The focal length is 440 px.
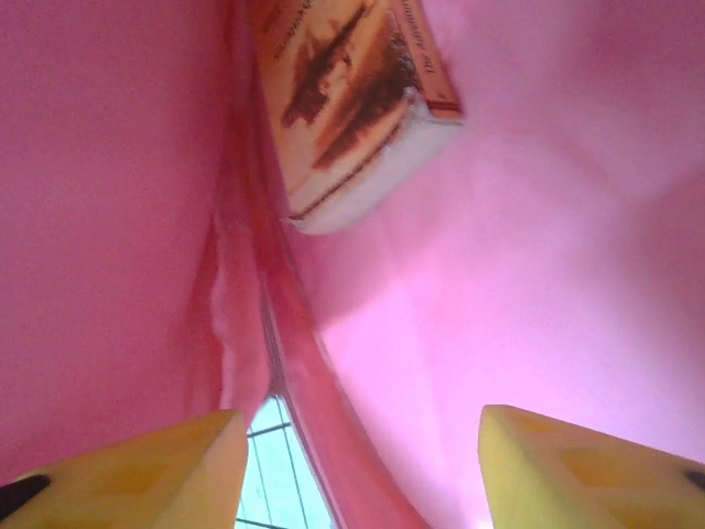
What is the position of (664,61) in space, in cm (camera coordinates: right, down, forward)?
(10.0, -6.6, 13.8)

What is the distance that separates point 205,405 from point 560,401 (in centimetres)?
19.0

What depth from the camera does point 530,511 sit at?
68mm

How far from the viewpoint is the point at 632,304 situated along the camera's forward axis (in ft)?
0.501

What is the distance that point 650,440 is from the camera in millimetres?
152

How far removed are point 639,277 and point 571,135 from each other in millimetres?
58

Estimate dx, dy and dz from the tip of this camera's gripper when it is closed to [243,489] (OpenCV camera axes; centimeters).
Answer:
(-14.0, 24.7, 45.8)

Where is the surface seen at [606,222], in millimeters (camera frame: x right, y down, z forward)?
(93, -17, 157)

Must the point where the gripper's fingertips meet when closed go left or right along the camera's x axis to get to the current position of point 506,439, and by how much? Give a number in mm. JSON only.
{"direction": "right", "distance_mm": 25}

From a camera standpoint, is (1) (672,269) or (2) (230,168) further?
(2) (230,168)

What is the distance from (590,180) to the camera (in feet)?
0.524

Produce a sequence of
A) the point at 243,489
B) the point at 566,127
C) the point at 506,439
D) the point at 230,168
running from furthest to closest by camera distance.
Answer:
the point at 243,489, the point at 230,168, the point at 566,127, the point at 506,439

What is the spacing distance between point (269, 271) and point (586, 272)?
0.598ft

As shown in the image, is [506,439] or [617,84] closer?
[506,439]

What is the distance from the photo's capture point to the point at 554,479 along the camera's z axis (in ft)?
0.201

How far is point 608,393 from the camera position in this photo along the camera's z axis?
0.162m

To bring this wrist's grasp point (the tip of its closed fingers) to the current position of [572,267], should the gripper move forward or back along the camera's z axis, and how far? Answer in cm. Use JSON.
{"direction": "forward", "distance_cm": 7.6}

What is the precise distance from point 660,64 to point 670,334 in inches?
3.48

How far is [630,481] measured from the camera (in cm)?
6.3

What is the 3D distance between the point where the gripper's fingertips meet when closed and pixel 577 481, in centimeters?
4.4

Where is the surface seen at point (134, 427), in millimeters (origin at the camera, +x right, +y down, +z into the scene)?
(-112, 81, 222)

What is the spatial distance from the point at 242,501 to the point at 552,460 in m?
0.589

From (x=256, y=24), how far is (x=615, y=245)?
0.238 metres

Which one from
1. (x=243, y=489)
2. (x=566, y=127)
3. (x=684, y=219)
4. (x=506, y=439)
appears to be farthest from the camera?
(x=243, y=489)

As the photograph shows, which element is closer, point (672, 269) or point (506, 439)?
point (506, 439)

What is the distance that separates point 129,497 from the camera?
0.196 feet

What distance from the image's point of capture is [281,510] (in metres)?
0.451
